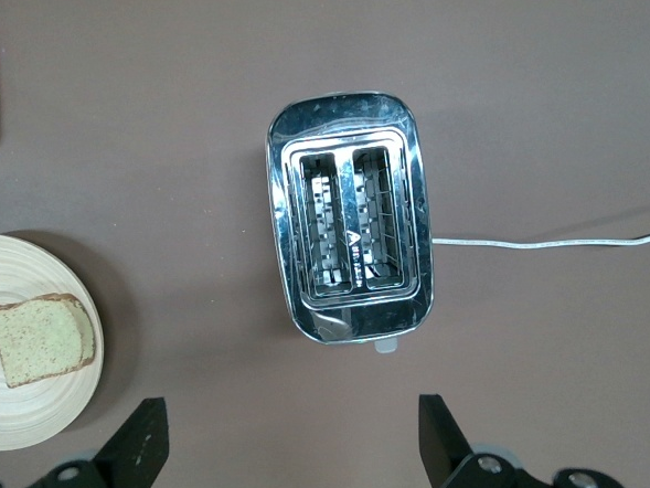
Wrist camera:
> Checking: how far is pixel (407, 61) from my camera right now?
a. 218 mm
b. 356 mm
c. 582 mm
c
> Checking: how far is the toaster at pixel (351, 247) from my camera right now?
a. 241 mm
b. 426 mm
b
> Checking: how far is pixel (222, 98) from my camera right now?
a. 582 mm
b. 337 mm
c. 1008 mm
a
> Checking: how far is pixel (549, 479) from my camera right now?
a. 955 mm
b. 424 mm
c. 637 mm
d. 283 mm
c
> Checking: how far is the plate at pixel (10, 413) from my camera right now?
a. 295 mm
b. 600 mm
b
> Checking: how far is pixel (384, 103) from my camera right now?
a. 410 mm
b. 729 mm
a
